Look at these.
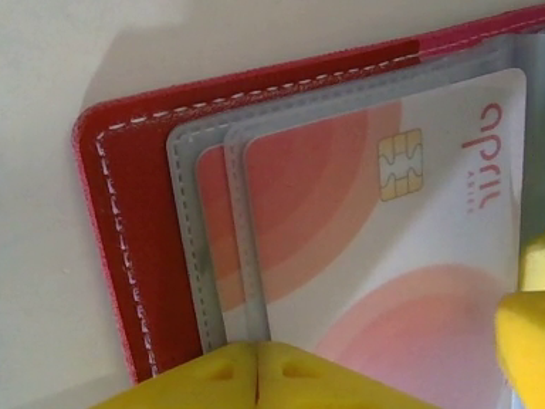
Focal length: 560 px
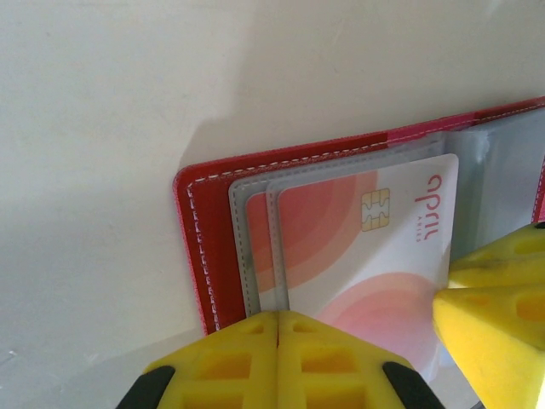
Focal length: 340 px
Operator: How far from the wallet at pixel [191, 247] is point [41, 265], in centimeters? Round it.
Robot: 3 cm.
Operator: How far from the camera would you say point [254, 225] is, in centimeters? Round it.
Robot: 8 cm.
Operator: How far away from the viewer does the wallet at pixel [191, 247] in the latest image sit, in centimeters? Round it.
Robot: 8 cm.
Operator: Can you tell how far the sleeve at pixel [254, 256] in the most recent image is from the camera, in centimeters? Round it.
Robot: 8 cm.
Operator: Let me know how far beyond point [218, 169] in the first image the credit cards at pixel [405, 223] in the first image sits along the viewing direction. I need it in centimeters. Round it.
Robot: 2 cm.
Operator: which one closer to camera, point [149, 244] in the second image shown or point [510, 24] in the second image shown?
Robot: Point [149, 244] in the second image shown.
